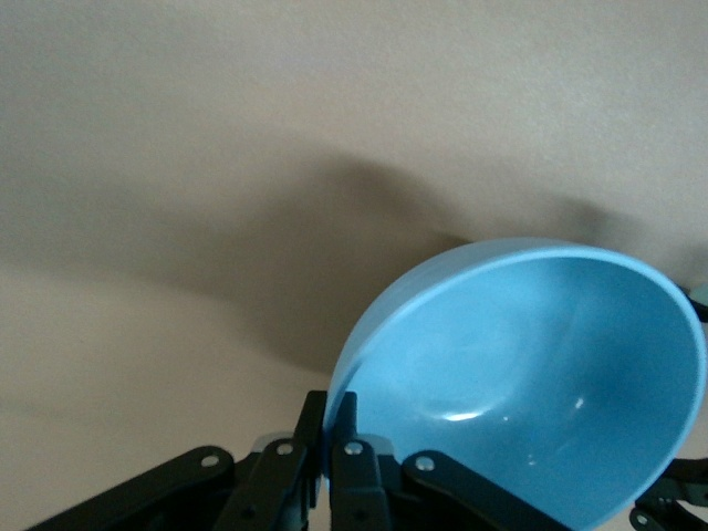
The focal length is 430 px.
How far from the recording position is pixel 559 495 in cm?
17.6

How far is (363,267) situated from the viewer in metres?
0.249

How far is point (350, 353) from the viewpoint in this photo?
0.134 metres

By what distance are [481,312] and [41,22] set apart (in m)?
0.232

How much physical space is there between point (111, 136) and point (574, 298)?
22.7 cm

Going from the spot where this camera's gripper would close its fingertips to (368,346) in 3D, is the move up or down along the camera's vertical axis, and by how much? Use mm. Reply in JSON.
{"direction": "up", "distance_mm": 40}

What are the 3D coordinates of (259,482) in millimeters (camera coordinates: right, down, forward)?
(-22, 48, 97)

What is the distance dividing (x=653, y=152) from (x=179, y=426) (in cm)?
33.4

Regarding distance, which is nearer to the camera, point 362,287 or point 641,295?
point 641,295

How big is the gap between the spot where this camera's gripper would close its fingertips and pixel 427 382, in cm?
5.2

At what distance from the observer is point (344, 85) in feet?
0.681

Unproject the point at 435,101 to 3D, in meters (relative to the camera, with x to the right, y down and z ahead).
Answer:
(0.039, -0.084, 0.213)

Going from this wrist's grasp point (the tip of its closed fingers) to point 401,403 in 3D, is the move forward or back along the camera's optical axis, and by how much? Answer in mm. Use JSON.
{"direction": "forward", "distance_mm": 27}

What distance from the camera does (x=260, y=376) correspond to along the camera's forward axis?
10.90 inches

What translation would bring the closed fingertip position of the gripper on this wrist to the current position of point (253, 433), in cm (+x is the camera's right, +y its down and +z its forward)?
(-6.2, 5.1, 13.3)

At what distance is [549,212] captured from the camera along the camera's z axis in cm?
24.1

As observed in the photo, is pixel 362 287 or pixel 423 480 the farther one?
pixel 362 287

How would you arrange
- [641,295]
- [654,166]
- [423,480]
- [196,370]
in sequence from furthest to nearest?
[196,370] → [654,166] → [641,295] → [423,480]

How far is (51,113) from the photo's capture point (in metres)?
0.205

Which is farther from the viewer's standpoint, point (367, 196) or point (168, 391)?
point (168, 391)

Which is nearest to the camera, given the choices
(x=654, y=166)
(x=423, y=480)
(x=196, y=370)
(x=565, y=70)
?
(x=423, y=480)

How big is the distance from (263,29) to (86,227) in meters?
0.140

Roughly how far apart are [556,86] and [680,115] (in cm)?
7.0

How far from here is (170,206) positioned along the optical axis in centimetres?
22.8

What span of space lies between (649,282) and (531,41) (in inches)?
5.17

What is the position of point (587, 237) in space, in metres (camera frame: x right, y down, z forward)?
(0.134, -0.019, 0.248)

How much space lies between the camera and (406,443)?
0.191 meters
